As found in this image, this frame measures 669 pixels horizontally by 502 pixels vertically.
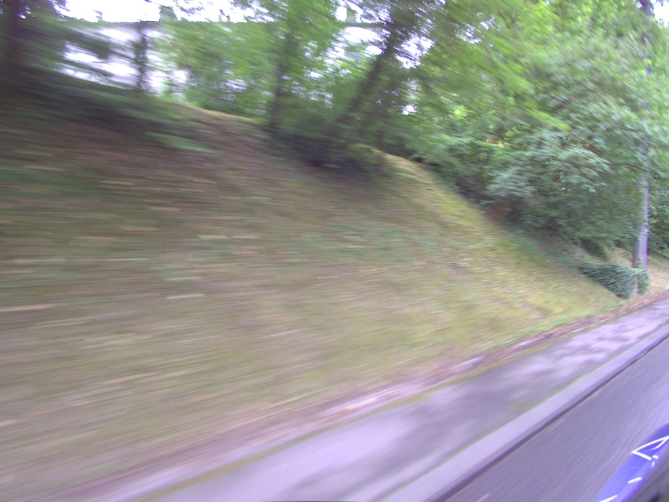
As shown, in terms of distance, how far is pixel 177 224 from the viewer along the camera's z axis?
503 cm

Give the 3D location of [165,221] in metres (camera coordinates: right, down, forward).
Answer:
(-2.05, -0.34, 4.91)

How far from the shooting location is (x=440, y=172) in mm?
14205

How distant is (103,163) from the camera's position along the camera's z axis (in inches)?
205

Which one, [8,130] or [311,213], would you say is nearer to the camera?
[8,130]

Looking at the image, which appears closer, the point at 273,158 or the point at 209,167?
the point at 209,167

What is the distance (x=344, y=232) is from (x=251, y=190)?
1.68 metres

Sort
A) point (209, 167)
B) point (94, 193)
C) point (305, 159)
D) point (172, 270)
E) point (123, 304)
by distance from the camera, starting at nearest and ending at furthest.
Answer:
1. point (123, 304)
2. point (172, 270)
3. point (94, 193)
4. point (209, 167)
5. point (305, 159)

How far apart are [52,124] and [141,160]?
1253 millimetres

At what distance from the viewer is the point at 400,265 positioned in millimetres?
6890

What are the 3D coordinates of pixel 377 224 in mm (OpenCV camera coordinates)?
(801, -481, 7835)

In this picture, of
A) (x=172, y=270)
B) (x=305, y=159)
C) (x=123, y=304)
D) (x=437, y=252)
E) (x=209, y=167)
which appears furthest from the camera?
(x=305, y=159)

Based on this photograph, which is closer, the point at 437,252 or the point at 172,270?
the point at 172,270

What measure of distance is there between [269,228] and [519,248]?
24.7 feet

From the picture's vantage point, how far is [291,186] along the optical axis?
751cm

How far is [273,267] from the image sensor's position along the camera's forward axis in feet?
17.1

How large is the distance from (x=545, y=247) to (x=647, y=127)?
13.7ft

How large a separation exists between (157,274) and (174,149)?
3198 millimetres

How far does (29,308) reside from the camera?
3.25 metres

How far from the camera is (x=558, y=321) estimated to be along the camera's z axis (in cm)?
751

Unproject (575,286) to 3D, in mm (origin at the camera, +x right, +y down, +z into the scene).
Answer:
(5703, 798, 10169)

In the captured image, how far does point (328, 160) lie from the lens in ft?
29.1

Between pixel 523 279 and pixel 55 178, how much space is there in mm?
8704
